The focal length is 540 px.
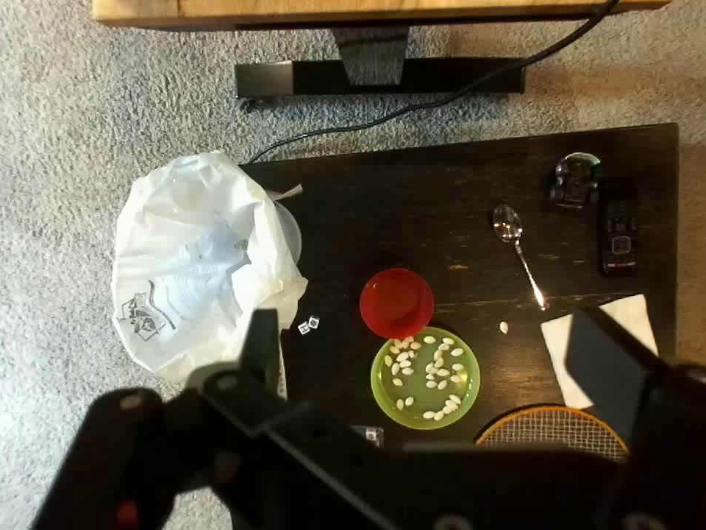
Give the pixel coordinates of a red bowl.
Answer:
[396, 303]

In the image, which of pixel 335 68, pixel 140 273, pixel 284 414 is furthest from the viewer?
pixel 335 68

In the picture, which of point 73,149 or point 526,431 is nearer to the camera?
point 526,431

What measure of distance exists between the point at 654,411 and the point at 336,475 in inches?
2.42

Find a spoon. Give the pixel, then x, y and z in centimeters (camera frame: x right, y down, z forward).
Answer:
(520, 249), at (27.5, -2.5, 90.8)

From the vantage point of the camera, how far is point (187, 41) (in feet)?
4.070

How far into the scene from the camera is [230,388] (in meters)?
0.113

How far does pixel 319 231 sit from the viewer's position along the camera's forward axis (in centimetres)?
92.8

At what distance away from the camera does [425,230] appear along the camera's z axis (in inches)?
35.99

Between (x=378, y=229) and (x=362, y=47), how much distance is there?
291mm

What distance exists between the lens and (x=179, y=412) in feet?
0.368

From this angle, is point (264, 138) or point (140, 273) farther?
point (264, 138)

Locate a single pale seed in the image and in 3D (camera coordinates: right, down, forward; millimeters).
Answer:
(503, 327), at (254, 106, 930)

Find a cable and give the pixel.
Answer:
(434, 104)

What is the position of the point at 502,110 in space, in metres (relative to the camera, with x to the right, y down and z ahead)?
(0.341, -0.355, 1.259)

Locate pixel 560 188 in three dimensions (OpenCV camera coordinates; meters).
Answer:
(0.326, -0.120, 0.871)

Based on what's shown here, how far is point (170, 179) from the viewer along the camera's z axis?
606mm

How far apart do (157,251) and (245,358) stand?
57.0 centimetres

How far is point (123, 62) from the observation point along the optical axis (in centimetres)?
125.8

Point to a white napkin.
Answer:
(631, 316)

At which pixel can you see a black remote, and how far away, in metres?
(618,228), 0.879 metres

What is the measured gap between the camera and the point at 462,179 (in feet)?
2.948

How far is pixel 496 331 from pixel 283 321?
1.400 feet
